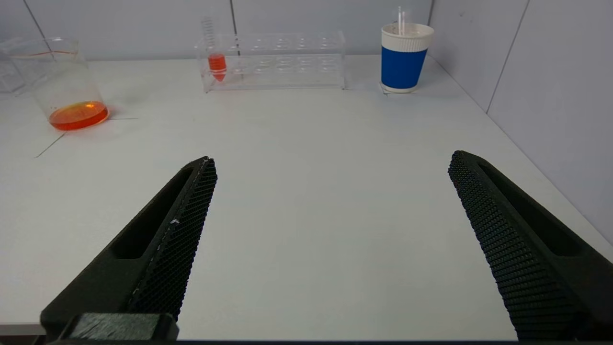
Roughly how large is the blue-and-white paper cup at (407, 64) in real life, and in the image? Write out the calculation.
Physical size ~ 10.8 cm
Endpoints: (407, 23), (407, 92)
Apparent size = 92 - 23 = 69 px
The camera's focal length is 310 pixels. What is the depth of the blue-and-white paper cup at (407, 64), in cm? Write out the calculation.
Depth = focal length * physical size / apparent size = 310 * 10.8 / 69 = 48.5 cm
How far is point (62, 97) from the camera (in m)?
0.41
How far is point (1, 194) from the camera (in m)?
0.33
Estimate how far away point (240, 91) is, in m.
0.52
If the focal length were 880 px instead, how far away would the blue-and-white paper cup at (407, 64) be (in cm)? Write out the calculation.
Depth = focal length * physical size / apparent size = 880 * 10.8 / 69 = 137.7 cm
